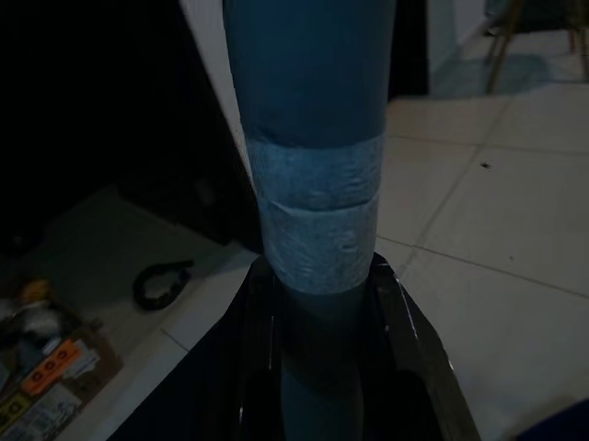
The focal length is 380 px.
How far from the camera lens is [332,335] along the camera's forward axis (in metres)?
0.078

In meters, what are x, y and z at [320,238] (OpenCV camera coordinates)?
(0.004, 0.003, 0.065)

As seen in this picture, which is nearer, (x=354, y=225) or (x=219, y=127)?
(x=354, y=225)

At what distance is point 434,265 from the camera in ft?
3.156

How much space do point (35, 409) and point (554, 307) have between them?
1.160m

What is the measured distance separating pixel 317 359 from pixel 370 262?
0.025 meters

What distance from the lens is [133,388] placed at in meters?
0.901

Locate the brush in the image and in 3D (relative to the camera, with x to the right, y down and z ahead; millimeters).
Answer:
(317, 183), at (3, -6, 61)

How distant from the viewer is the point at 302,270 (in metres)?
0.069

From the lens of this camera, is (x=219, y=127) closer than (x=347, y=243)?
No

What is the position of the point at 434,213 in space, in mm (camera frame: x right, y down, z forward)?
(401, -16, 1097)

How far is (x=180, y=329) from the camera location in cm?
100.0

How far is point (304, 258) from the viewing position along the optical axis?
68 millimetres

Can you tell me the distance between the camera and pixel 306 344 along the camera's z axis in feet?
0.258

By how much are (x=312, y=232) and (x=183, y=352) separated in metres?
0.986

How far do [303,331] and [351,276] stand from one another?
1.6 cm

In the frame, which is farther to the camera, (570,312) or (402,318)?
(570,312)

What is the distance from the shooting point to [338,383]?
8.6 centimetres
